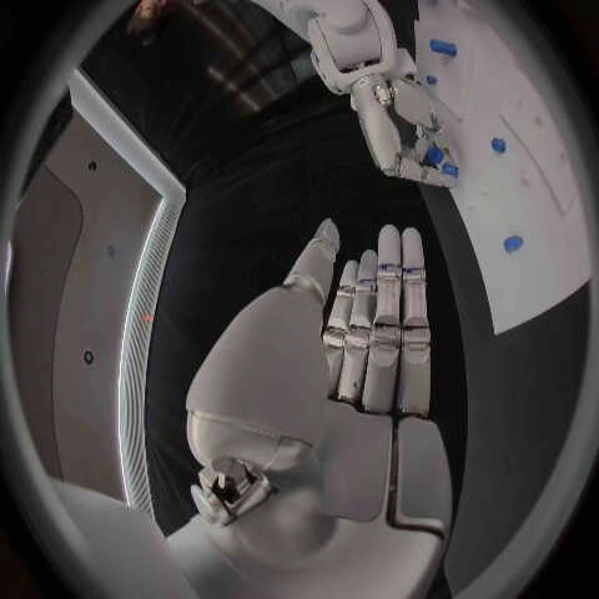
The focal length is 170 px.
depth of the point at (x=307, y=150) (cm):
90.0
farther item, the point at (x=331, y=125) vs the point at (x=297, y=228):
point at (x=331, y=125)
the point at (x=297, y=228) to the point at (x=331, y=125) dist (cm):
73.4
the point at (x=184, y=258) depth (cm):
101.3
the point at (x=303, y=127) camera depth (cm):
98.1
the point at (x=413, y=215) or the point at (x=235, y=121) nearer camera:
point at (x=413, y=215)
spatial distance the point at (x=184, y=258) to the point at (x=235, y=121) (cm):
91.0
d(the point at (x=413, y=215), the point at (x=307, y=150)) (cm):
70.2
